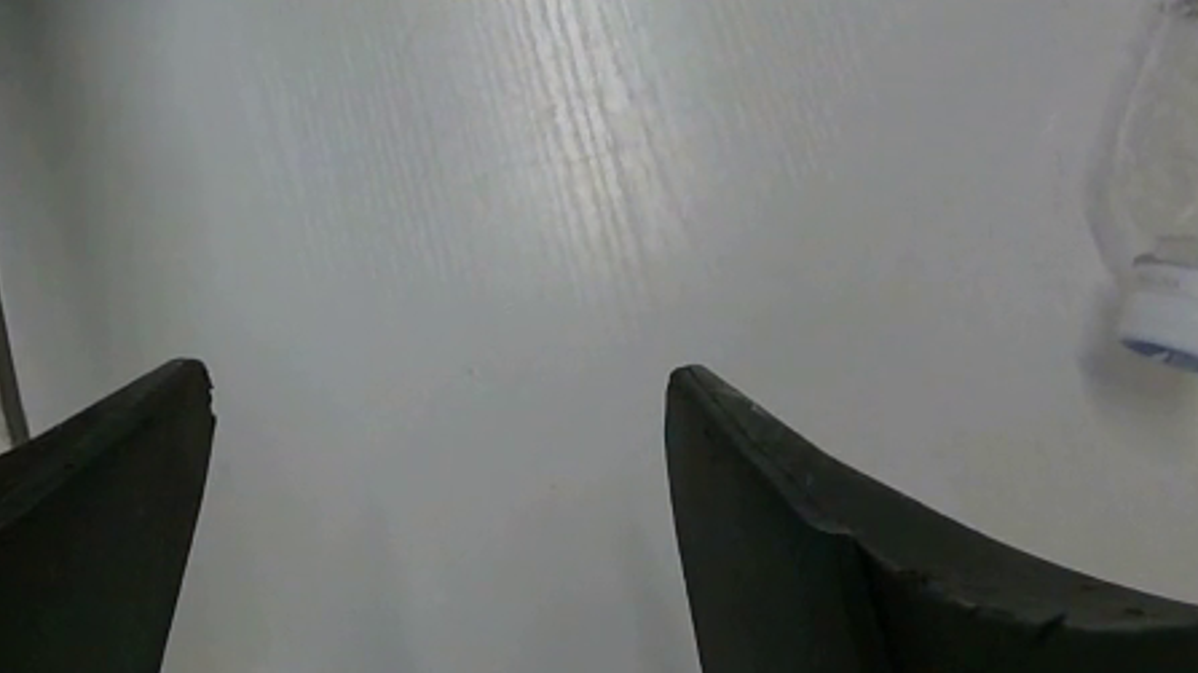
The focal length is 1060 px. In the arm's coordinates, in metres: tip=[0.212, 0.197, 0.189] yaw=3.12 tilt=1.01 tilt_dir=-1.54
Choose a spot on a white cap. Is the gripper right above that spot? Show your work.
White cap: at (1191, 320)
Going straight down, the gripper lands at: (509, 396)
Gap right in the image ≈ 0.177 m
Gap up in the image ≈ 0.020 m
Image right, in the arm's axes = (cos(yaw), sin(yaw)) = (cos(3.12), sin(3.12)) = (-1.000, 0.022)
Image up, in the arm's axes = (-sin(yaw), cos(yaw)) = (-0.022, -1.000)
Move = gap right × image right + gap up × image up = 0.177 × (-1.000, 0.022) + 0.020 × (-0.022, -1.000) = (-0.177, -0.016) m
Target = tip + move = (0.212, 0.197) + (-0.177, -0.016) = (0.035, 0.181) m
Distance to move = √((-0.177)² + (-0.016)²) = 0.178 m
Lined up (within 0.02 m)? 0.178 ≥ 0.02, so no
